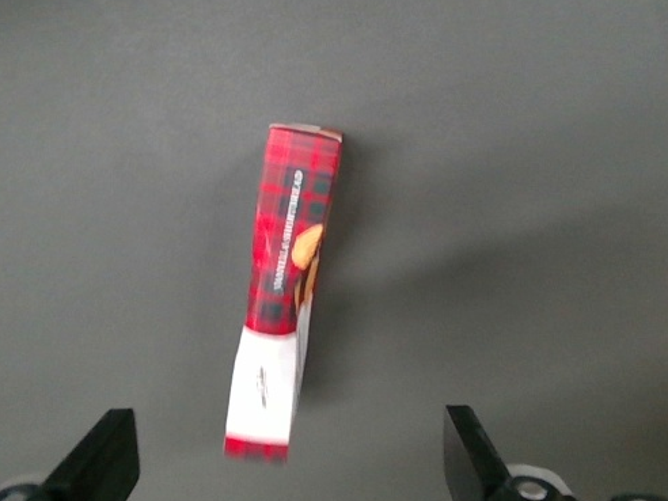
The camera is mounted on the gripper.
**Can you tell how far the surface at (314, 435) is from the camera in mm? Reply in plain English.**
About 430 mm.

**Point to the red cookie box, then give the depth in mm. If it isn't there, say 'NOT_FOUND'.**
(284, 277), 305 mm

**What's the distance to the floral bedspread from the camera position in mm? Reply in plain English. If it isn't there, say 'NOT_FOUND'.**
NOT_FOUND

